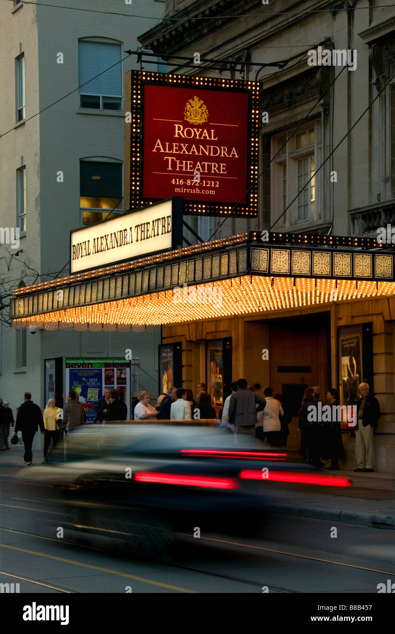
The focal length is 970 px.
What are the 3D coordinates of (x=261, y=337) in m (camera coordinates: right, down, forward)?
(1.65, 0.54, 24.98)

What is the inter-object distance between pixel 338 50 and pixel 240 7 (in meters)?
5.15

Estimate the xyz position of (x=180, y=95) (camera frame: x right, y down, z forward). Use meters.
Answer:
(-0.38, -4.94, 21.55)

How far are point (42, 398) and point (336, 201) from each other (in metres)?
15.4

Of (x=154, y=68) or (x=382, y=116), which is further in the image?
(x=154, y=68)

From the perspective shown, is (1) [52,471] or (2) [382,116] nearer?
(1) [52,471]

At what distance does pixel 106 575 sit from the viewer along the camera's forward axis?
9.29 m

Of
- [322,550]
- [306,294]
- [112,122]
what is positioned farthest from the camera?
[112,122]

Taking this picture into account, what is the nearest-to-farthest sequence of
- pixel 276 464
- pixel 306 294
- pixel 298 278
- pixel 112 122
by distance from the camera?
pixel 276 464 < pixel 298 278 < pixel 306 294 < pixel 112 122

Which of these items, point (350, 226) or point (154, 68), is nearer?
point (350, 226)

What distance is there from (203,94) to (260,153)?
372 centimetres

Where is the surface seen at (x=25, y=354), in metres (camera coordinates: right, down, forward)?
(-6.28, 1.36, 35.41)

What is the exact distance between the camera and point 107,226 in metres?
22.5

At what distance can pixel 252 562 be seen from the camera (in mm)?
10250

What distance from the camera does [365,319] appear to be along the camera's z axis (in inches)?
808

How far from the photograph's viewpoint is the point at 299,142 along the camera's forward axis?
24.0 metres

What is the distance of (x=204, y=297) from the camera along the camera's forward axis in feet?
65.8

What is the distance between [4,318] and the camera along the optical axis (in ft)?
117

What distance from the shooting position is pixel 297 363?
25.0 metres

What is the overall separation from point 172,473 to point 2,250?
94.9 ft

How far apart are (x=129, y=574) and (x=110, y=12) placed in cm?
2987

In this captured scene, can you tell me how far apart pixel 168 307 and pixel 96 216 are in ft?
42.0

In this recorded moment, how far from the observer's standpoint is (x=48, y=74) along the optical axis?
1353 inches
